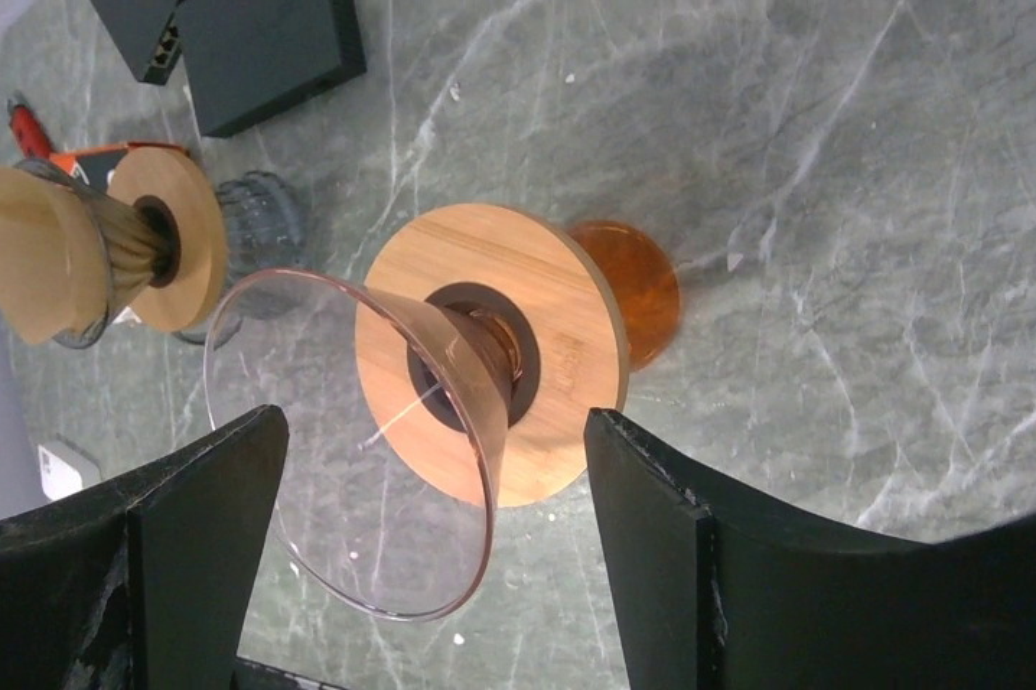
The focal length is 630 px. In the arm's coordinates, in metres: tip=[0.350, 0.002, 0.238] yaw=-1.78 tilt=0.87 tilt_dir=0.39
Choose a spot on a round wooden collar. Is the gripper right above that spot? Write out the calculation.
Round wooden collar: pixel (472, 243)
Going straight down, the gripper lands at: (584, 356)
Error right in the image ≈ -0.047 m
Error up in the image ≈ 0.038 m
Image right, in the arm's axes = (cos(yaw), sin(yaw)) = (cos(-1.78), sin(-1.78)) = (-0.208, -0.978)
Image up, in the arm's axes = (-sin(yaw), cos(yaw)) = (0.978, -0.208)
Move = error right · image right + error up · image up = -0.047 · (-0.208, -0.978) + 0.038 · (0.978, -0.208) = (0.047, 0.038) m
New position = tip + move = (0.350, 0.002) + (0.047, 0.038) = (0.397, 0.040) m
Distance to move = √(0.047² + 0.038²) = 0.060 m
Lined up (within 0.02 m)? 0.060 ≥ 0.02, so no
